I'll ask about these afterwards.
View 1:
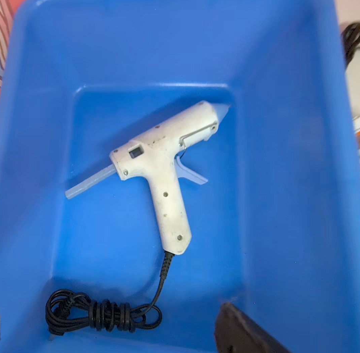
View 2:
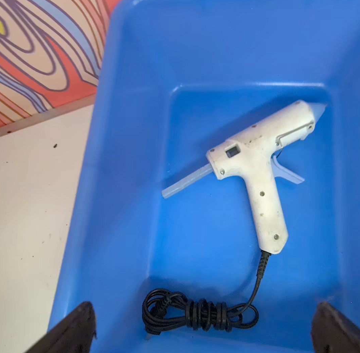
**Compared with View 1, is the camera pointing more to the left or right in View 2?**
Left

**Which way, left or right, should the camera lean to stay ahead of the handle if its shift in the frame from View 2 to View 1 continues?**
Left

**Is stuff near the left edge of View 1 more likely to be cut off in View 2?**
No

